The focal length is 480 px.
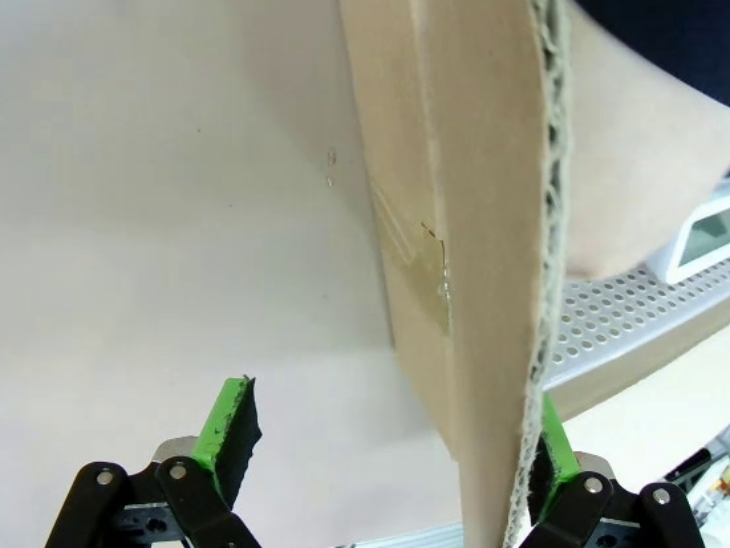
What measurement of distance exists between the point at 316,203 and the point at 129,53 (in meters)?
0.13

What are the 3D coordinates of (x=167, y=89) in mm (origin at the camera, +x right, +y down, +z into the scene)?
(-97, -92, 213)

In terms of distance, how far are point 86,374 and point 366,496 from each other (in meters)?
0.28

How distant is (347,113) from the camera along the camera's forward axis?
25.0cm

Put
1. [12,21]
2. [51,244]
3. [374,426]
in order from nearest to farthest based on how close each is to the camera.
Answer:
[12,21]
[51,244]
[374,426]

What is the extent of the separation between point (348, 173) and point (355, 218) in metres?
0.03

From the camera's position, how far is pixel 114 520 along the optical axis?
8.3cm

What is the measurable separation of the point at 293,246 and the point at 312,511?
0.28m

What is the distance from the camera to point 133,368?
0.28 meters

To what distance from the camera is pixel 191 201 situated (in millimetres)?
246

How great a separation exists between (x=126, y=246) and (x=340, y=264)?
128mm

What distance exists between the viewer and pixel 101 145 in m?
0.21

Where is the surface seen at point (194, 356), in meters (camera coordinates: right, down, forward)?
(-0.110, 0.053, 0.294)

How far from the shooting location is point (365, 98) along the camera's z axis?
22.9cm

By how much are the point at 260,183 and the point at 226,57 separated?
0.07 m

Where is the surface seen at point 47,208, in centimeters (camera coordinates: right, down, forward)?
(-17.1, -3.5, 21.9)

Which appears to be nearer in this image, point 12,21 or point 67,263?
point 12,21

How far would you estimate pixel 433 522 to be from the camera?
0.50 metres

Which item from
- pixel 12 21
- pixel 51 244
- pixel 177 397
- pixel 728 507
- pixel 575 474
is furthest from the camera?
pixel 728 507

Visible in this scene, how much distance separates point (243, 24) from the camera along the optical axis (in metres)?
0.21

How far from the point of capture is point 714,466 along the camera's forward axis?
1.34 m

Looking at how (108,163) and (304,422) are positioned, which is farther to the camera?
(304,422)

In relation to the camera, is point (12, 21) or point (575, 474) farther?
point (12, 21)
